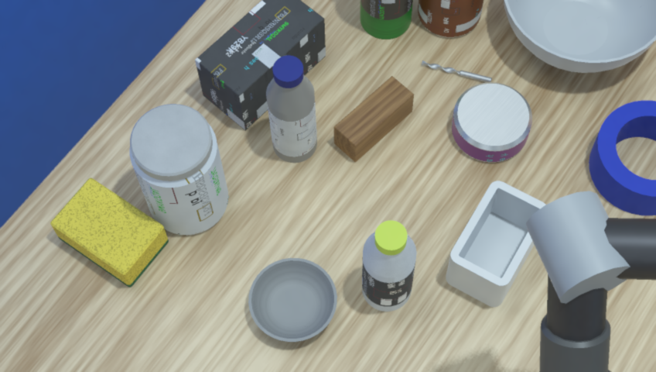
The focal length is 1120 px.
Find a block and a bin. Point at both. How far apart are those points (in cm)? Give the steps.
Block: at (373, 118), depth ≈ 120.4 cm
Bin: at (493, 244), depth ≈ 117.8 cm
Gap across the image ≈ 18.3 cm
Depth gap = 120.4 - 117.8 = 2.6 cm
Straight-line distance = √(gap across the image² + depth gap²) = √(18.3² + 2.6²) = 18.5 cm
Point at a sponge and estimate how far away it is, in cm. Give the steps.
Position in the image: (110, 232)
Opposite edges: (68, 202), (151, 260)
Size in pixels = √((151 - 68)² + (260 - 202)²) = 101 px
Actual size ≈ 10.6 cm
Depth = focal length · actual size / size in pixels = 1120 · 10.6 / 101 = 117.5 cm
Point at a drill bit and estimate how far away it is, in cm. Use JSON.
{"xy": [459, 73], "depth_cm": 126.7}
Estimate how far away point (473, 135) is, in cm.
119.9
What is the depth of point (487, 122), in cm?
120.5
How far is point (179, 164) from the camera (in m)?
1.070
